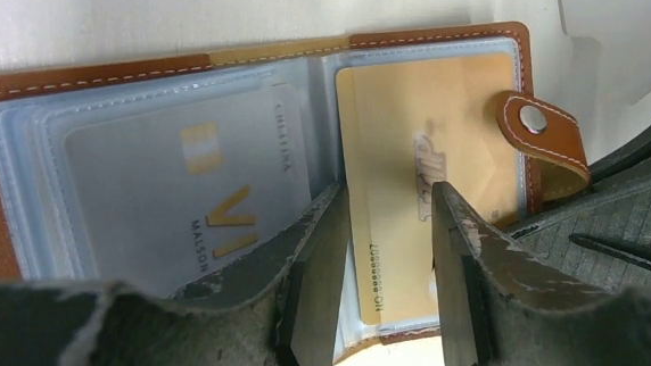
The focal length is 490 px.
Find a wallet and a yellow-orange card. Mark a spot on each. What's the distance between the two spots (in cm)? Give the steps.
Wallet: at (117, 169), depth ~ 11.1 cm
Yellow-orange card: at (419, 130), depth ~ 14.2 cm
Offset across the image ~ 7.1 cm
Depth offset = 14.2 - 11.1 = 3.1 cm
Distance = sqrt(offset across the image**2 + depth offset**2) = sqrt(7.1**2 + 3.1**2) = 7.7 cm
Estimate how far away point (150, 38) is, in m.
0.112
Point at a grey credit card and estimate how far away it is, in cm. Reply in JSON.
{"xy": [188, 172], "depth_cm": 11.9}
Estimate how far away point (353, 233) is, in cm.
14.2
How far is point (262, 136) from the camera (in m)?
0.128
